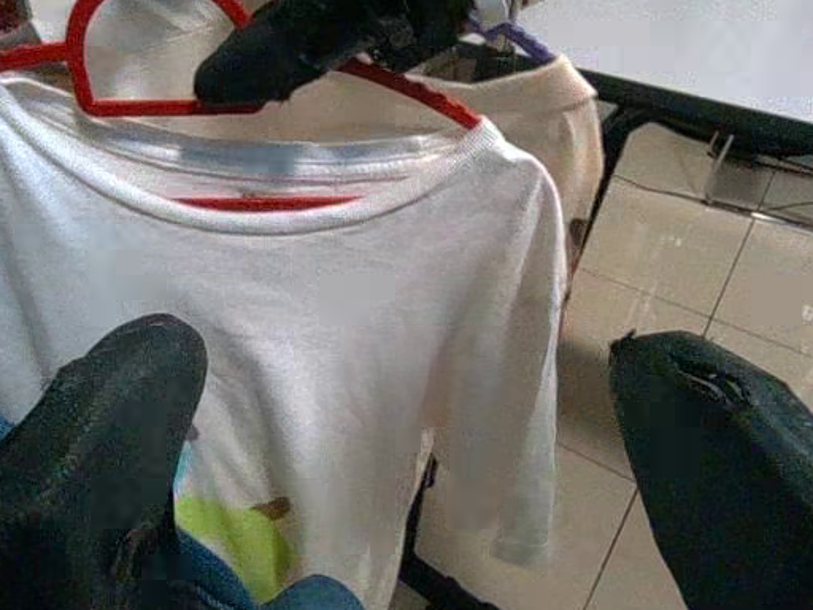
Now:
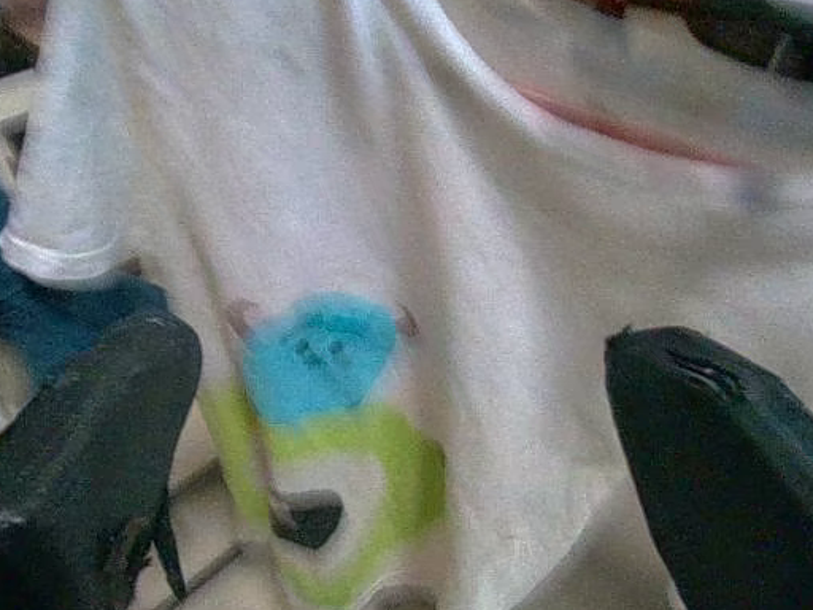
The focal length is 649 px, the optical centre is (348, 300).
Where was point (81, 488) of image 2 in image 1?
on the gripper
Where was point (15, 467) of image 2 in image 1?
on the gripper
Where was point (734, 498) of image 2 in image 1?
on the gripper
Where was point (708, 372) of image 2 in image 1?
on the gripper
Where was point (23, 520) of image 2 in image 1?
on the gripper
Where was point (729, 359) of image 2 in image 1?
on the gripper
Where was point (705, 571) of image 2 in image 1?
on the gripper
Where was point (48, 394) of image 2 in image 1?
on the gripper
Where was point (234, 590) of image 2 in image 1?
out of view
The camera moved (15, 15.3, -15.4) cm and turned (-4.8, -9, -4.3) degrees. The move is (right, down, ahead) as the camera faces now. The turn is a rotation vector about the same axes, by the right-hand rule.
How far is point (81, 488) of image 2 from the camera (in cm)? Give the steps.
Same point in image 1: it moves with the camera, so can't triangulate
Estimated depth ≈ 6.7 cm
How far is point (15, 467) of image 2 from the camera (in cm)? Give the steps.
Same point in image 1: it moves with the camera, so can't triangulate
Estimated depth ≈ 6.5 cm
